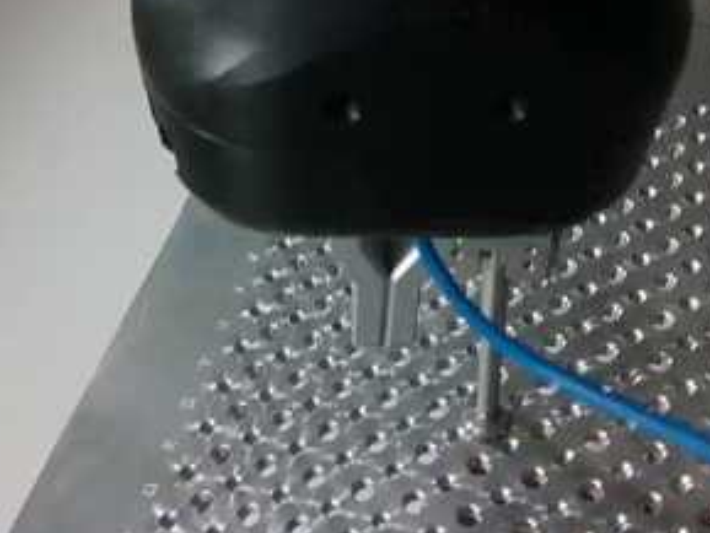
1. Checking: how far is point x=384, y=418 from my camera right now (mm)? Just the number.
299
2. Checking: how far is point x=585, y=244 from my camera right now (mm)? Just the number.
338
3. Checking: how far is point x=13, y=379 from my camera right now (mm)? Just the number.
356
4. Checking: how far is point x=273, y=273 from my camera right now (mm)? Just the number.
352
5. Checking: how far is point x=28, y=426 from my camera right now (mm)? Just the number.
339
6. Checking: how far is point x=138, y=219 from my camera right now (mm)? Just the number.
409
